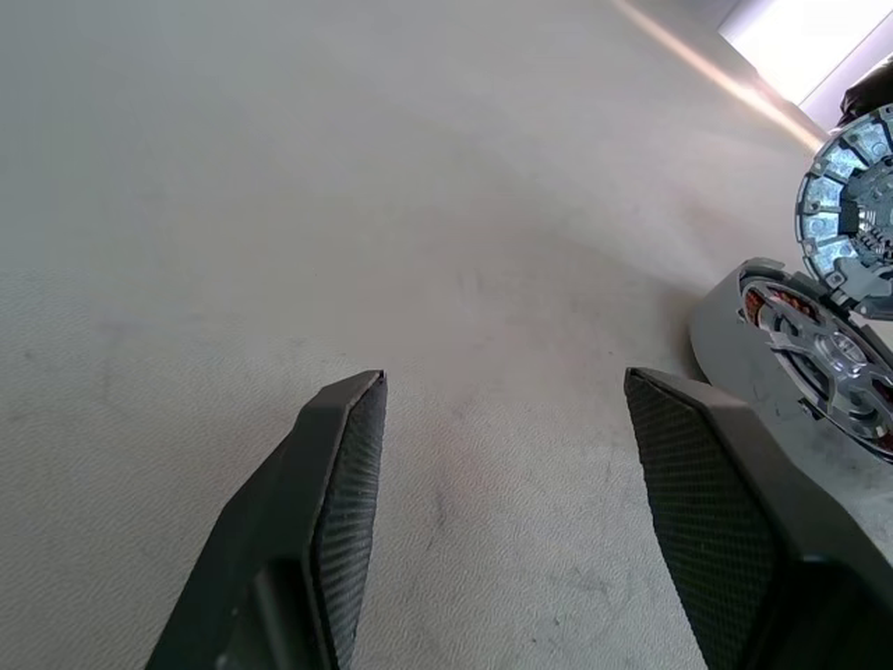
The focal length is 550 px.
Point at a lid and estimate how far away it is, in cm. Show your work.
Pixel: (844, 198)
Opposite edges: (844, 126), (844, 306)
Size in the image = 306 - 126 = 180 px
Physical size ≈ 7.0 cm
Depth = focal length * physical size / size in the image = 550 * 7.0 / 180 = 21.4 cm
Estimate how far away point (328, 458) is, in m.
0.068
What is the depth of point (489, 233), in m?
0.196
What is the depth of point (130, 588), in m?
0.088
